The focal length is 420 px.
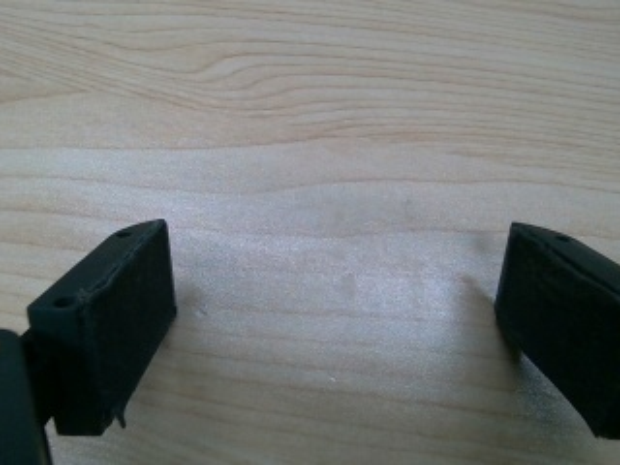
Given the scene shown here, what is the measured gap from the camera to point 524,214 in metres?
0.12

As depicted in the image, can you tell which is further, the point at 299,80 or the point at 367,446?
the point at 299,80

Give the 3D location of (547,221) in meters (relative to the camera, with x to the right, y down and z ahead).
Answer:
(0.065, -0.003, 0.116)

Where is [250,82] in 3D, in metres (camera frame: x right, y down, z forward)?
(-0.019, -0.048, 0.135)

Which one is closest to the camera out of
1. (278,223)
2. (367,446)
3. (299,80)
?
(367,446)

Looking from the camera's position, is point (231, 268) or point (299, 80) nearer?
point (231, 268)

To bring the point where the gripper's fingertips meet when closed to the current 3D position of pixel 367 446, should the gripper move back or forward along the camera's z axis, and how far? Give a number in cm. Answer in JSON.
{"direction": "back", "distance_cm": 2.2}

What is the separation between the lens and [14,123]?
0.12 meters

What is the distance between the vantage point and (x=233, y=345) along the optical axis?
0.10 m

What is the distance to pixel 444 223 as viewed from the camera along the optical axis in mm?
114

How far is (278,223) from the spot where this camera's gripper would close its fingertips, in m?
0.02

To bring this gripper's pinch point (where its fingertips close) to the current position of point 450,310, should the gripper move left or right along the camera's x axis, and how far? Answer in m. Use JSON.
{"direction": "right", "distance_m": 0.028}

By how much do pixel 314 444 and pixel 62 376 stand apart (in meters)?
0.05

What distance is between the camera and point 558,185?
0.12m

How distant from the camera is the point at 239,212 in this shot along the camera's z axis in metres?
0.11

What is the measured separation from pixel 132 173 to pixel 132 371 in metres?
0.07

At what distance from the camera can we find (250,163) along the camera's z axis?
121 mm

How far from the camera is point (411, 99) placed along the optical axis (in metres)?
0.13

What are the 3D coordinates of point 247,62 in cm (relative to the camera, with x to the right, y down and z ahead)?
(-2.1, -5.6, 13.8)

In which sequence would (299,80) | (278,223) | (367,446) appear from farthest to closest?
(299,80) → (278,223) → (367,446)

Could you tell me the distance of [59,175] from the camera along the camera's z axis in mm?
118

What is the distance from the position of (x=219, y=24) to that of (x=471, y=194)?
0.10 metres

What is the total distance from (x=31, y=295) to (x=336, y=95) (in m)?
0.10

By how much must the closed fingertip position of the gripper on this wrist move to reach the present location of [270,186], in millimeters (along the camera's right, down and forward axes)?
(-18, -19, 5)

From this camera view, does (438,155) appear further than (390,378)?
Yes

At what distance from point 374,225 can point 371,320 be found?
2.6 cm

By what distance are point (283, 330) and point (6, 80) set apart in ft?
0.40
